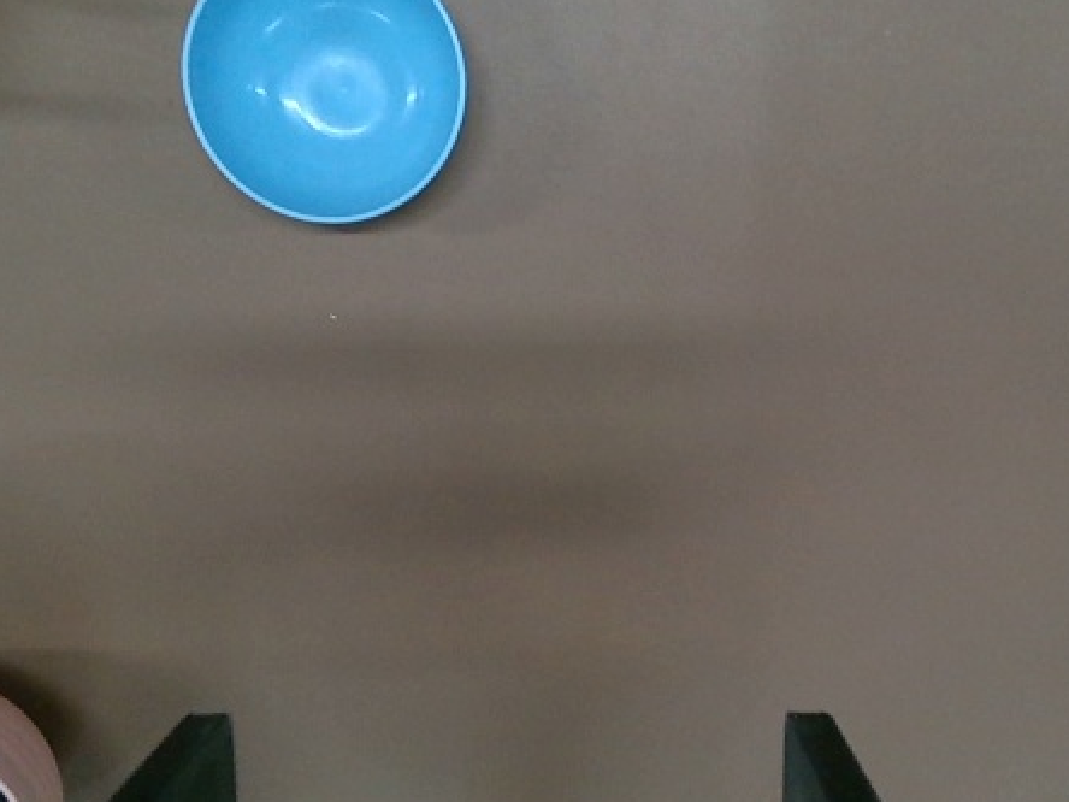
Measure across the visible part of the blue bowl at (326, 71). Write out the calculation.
True span ≈ 13.3 cm
Edges: (184, 78), (465, 78)
Apparent span = 465 - 184 = 281 px
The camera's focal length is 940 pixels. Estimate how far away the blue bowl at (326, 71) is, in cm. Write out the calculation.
Depth = focal length × true span / apparent span = 940 × 13.3 / 281 = 44.5 cm
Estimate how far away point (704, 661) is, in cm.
59.4
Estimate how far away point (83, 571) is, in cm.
55.1
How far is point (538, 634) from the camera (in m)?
0.581
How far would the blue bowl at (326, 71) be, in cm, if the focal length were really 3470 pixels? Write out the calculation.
Depth = focal length × true span / apparent span = 3470 × 13.3 / 281 = 164.2 cm
